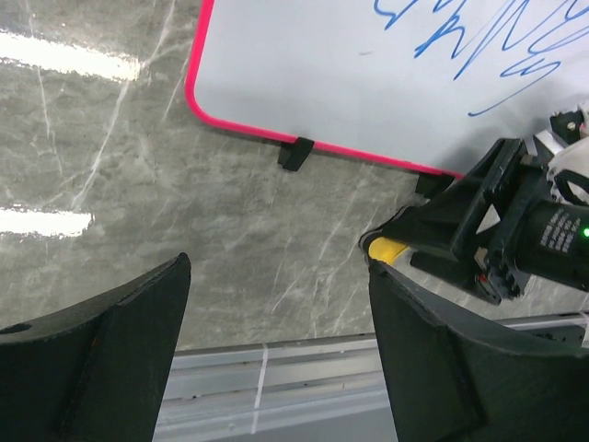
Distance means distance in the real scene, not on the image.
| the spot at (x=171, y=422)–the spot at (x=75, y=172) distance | 223 millimeters. |
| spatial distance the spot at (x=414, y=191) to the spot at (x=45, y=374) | 345 millimeters. |
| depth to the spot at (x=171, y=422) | 312 millimeters. |
